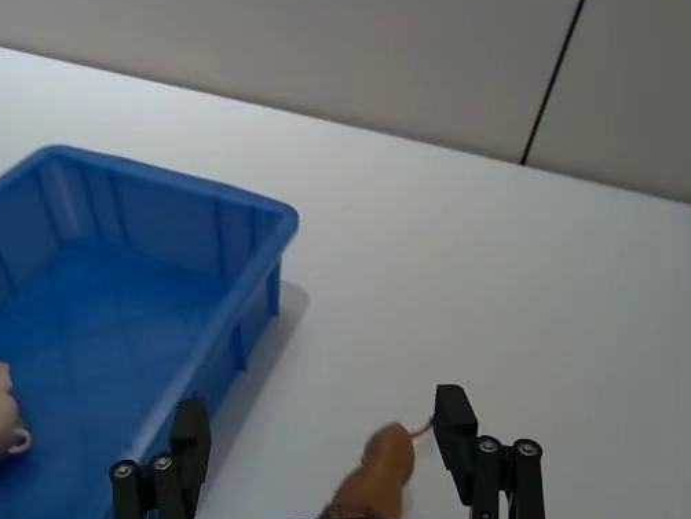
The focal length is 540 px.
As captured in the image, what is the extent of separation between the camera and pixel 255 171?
0.46 meters

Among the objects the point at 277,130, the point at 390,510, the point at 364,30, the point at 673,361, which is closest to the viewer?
the point at 390,510

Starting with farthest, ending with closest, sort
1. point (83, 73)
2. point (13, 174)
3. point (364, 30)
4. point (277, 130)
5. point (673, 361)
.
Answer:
point (83, 73) → point (277, 130) → point (364, 30) → point (673, 361) → point (13, 174)

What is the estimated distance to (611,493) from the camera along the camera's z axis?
28.0cm

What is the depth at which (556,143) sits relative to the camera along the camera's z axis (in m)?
0.49

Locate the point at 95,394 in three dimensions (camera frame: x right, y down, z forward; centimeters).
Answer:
(-13.7, 7.4, 28.5)

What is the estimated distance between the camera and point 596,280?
40.1 cm

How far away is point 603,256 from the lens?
1.378ft

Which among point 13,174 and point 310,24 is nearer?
point 13,174

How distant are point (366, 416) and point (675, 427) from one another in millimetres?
174

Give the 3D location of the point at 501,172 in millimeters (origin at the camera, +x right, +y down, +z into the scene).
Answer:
(138, -77, 494)

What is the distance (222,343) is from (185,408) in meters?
0.08

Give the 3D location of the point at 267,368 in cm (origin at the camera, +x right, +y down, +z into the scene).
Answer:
(-4.5, 6.3, 31.1)

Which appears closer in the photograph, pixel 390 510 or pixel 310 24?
pixel 390 510

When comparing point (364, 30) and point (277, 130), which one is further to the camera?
point (277, 130)

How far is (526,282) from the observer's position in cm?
39.1

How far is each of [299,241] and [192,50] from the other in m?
0.28

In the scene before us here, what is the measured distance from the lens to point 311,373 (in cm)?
31.2

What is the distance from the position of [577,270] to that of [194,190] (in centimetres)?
27.7

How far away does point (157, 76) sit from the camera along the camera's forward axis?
0.57 meters

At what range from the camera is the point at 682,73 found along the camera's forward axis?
429 millimetres

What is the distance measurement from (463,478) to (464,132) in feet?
1.36

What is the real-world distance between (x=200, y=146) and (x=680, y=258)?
40.1cm
